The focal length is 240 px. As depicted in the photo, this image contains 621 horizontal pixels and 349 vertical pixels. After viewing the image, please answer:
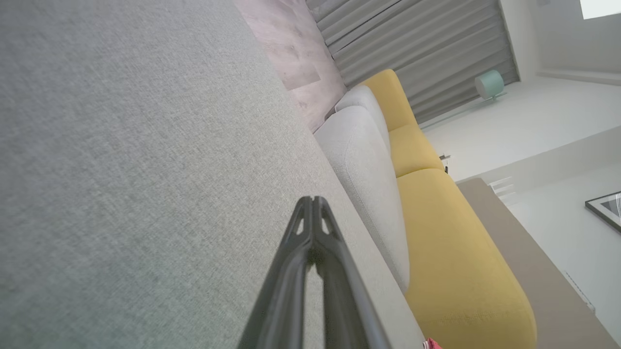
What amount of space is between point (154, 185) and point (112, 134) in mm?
33

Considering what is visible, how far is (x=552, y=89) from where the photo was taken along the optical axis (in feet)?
7.488

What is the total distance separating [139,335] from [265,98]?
9.86 inches

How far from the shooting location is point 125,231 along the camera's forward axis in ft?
0.369

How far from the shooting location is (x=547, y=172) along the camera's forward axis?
1616 mm

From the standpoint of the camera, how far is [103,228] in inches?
4.14

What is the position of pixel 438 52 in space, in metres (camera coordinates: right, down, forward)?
(1.665, -1.711, 3.005)

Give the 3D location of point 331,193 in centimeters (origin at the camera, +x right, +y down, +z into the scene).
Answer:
(3.2, 1.3, 35.4)

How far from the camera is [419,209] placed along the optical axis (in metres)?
1.258

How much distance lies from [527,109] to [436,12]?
1619 millimetres

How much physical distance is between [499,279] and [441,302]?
0.202 metres

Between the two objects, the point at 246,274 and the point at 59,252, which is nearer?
the point at 59,252

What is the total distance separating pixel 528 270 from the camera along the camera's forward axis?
1.007m

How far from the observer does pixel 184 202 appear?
143mm

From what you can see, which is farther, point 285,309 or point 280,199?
point 280,199

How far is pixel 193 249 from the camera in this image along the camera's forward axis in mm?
137

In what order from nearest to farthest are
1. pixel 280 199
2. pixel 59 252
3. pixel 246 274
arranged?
pixel 59 252 → pixel 246 274 → pixel 280 199

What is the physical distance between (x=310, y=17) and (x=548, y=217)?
125.41 inches

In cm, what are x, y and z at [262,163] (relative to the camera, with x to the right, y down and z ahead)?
(-4.5, -2.0, 22.3)

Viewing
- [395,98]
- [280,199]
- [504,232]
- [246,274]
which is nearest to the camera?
[246,274]

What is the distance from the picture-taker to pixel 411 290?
0.857 metres

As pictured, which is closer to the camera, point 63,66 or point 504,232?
point 63,66

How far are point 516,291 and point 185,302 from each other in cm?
97.0
